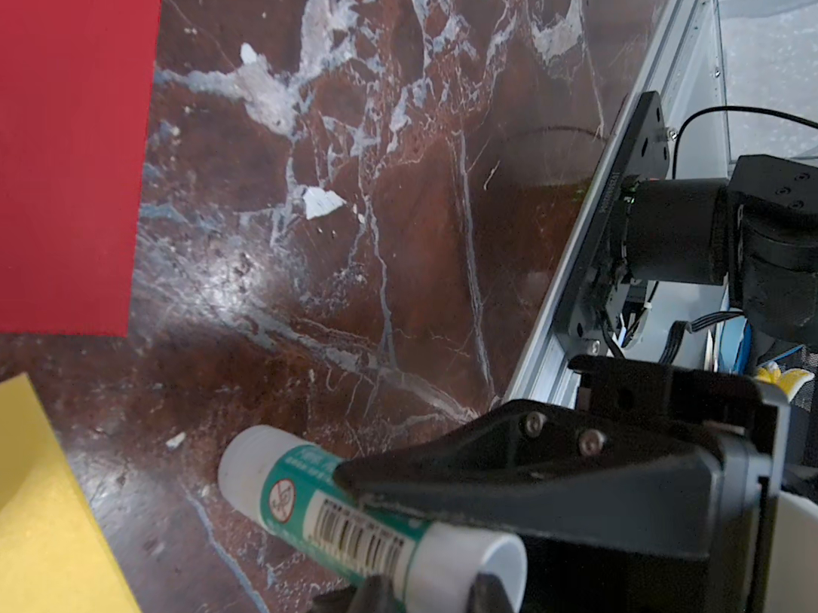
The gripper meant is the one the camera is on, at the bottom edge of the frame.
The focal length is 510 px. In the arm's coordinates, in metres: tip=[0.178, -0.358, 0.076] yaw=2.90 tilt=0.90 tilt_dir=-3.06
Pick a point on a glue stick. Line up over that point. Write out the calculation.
Glue stick: at (283, 496)
Going straight down, the gripper lands at: (316, 528)
Offset right in the picture ≈ 0.002 m
Offset up in the picture ≈ 0.000 m
Picture right, in the arm's axes = (cos(yaw), sin(yaw)) = (cos(2.90), sin(2.90)) = (-0.971, 0.239)
Picture up, in the arm's axes = (-sin(yaw), cos(yaw)) = (-0.239, -0.971)
Move = offset right × picture right + offset up × picture up = 0.002 × (-0.971, 0.239) + 0.000 × (-0.239, -0.971) = (-0.002, 0.000) m
Goal = tip + move = (0.178, -0.358) + (-0.002, 0.000) = (0.176, -0.358) m
Distance to move = √((-0.002)² + 0.000²) = 0.002 m
Lined up to begin with (within 0.02 m)? 0.002 < 0.02, so yes
